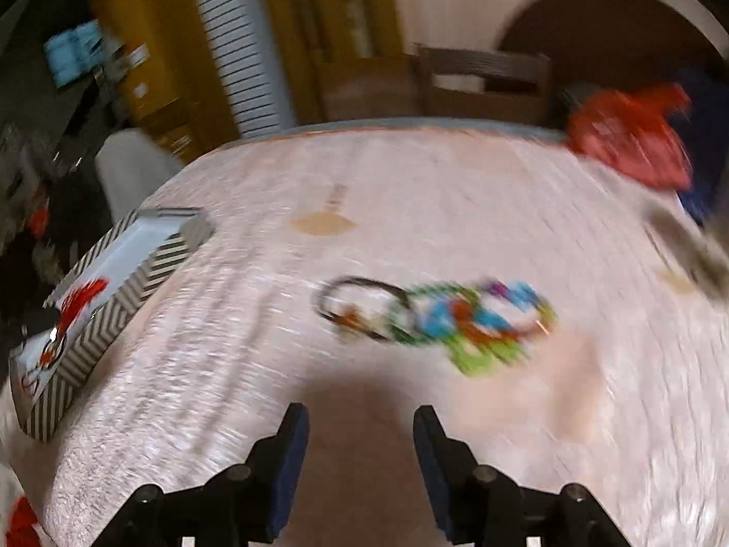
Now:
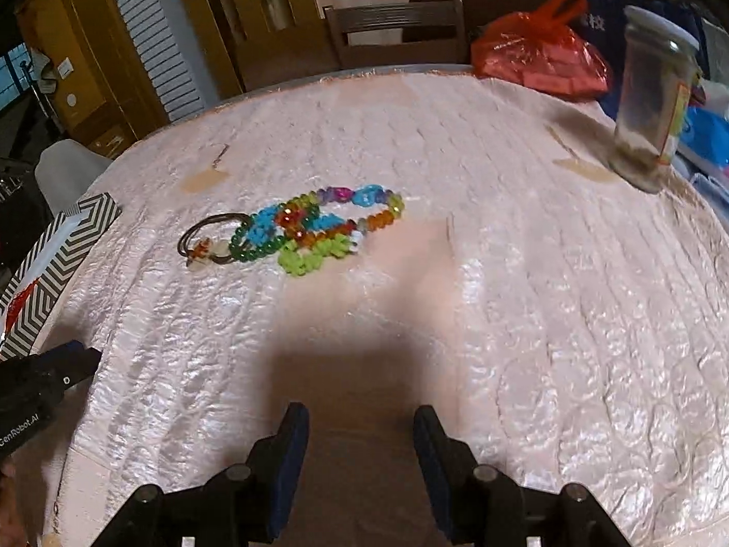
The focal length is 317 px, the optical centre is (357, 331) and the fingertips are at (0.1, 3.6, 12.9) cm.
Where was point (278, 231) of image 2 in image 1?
[451, 323]
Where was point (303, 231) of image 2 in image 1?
[477, 329]
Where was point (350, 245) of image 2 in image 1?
[519, 353]
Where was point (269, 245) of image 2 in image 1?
[441, 337]
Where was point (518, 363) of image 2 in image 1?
[633, 469]
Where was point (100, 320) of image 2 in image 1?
[208, 366]
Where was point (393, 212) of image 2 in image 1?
[550, 323]
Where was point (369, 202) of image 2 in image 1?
[526, 306]
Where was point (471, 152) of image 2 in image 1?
[592, 254]
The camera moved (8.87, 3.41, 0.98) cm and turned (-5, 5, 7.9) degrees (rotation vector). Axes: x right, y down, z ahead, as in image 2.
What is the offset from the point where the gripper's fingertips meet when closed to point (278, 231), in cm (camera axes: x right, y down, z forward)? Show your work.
Same point in image 1: (451, 323)
Lens distortion: small
Corrected for the turn = (451, 323) rotated by (5, -5, -7.9) degrees = (418, 285)
Shift in x = 418 - 278 = 140 px
Pixels from centre = 418 - 357 = 61 px
Depth = (focal length × move right - pixels from centre × move ahead) / shift = (317 × 8.87 - 61 × 0.98) / 140 = (2811.79 - 59.78) / 140 = 2752.01 / 140 = 19.7 cm
Right of the camera ≈ -5.1 cm
Down from the camera ≈ -6.6 cm
Offset = (right, down, depth) - fingertips = (-5.1, -6.6, 19.7) - (0.1, 3.6, 12.9) = (-5.2, -10.2, 6.8) cm
Is that point where the fingertips would close? no
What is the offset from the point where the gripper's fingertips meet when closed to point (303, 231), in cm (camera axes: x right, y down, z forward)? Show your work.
Same point in image 1: (477, 329)
Lens distortion: small
Corrected for the turn = (477, 329) rotated by (5, -5, -7.9) degrees = (444, 287)
Shift in x = 444 - 303 = 141 px
Pixels from centre = 444 - 357 = 87 px
Depth = (focal length × move right - pixels from centre × move ahead) / shift = (317 × 8.87 - 87 × 0.98) / 141 = (2811.79 - 85.26) / 141 = 2726.53 / 141 = 19.3 cm
Right of the camera ≈ -3.4 cm
Down from the camera ≈ -6.4 cm
Offset = (right, down, depth) - fingertips = (-3.4, -6.4, 19.3) - (0.1, 3.6, 12.9) = (-3.5, -10.0, 6.4) cm
Is that point where the fingertips would close? no
